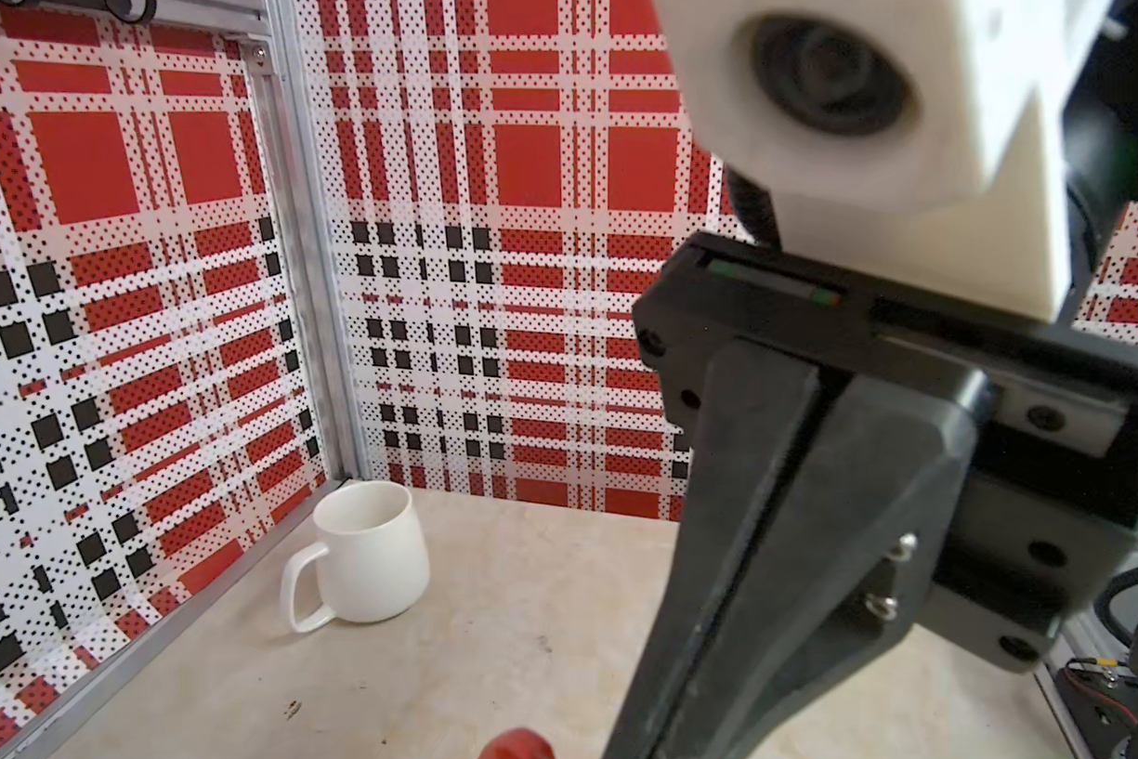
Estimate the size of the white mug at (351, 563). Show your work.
True size ≈ 11.1 cm
Edge pixels: (340, 488), (360, 621)
Size in the image = √((360 − 340)² + (621 − 488)²) = 134 px
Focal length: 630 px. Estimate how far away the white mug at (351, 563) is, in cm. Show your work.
Distance = focal length × true size ÷ size in the image = 630 × 11.1 ÷ 134 = 52.2 cm
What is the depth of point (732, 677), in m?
0.098
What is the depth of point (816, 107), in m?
0.072
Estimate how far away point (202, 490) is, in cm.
61.6
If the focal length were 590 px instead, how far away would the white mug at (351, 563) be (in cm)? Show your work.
Distance = focal length × true size ÷ size in the image = 590 × 11.1 ÷ 134 = 48.9 cm
